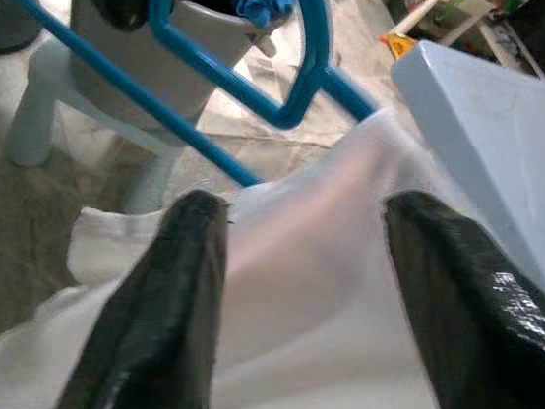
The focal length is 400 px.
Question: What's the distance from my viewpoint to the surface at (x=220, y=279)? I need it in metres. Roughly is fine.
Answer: about 0.09 metres

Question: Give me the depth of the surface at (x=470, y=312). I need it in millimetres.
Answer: about 62 millimetres

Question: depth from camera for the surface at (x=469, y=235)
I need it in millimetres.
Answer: about 73 millimetres

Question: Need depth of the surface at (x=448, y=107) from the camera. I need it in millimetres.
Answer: about 385 millimetres

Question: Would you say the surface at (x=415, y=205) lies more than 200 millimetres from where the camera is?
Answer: nope

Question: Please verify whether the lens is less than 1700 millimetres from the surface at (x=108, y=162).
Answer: yep

